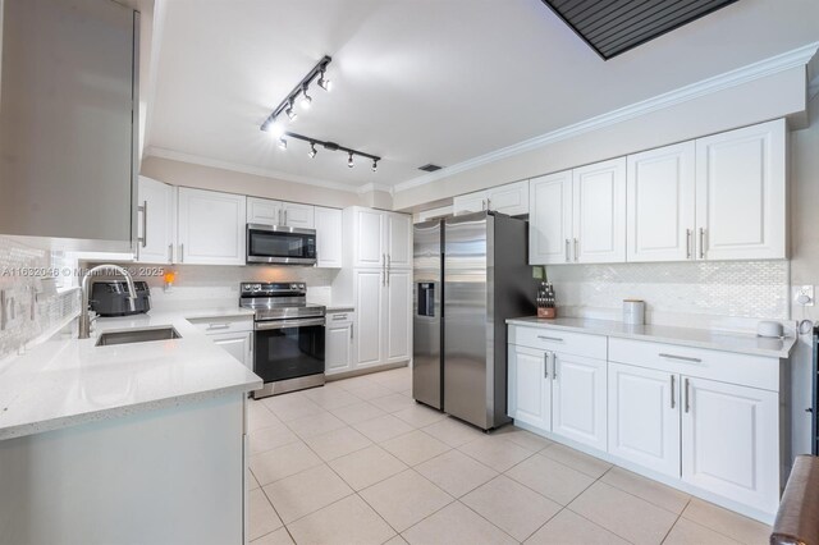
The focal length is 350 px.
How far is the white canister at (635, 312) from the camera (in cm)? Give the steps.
Endpoints: (634, 299), (634, 325)
Real size ≈ 20.2 cm
Size in pixels = 325 - 299 = 26 px
Distance from the camera = focal length × real size / size in pixels = 350 × 20.2 / 26 = 271.9 cm
